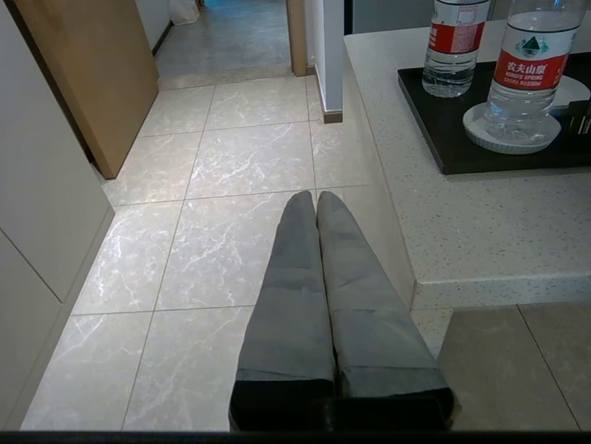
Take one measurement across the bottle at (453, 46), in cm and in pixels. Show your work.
Actual span ≈ 6.1 cm
Edge pixels: (428, 42), (477, 50)
Span in the image = √((477 − 428)² + (50 − 42)²) = 50 px
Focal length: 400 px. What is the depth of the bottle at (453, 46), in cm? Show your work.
Depth = focal length × actual span / span in the image = 400 × 6.1 / 50 = 48.8 cm
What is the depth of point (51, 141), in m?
1.42
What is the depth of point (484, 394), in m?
1.06
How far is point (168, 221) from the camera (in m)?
1.79
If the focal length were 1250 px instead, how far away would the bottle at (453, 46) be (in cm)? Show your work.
Depth = focal length × actual span / span in the image = 1250 × 6.1 / 50 = 152.5 cm
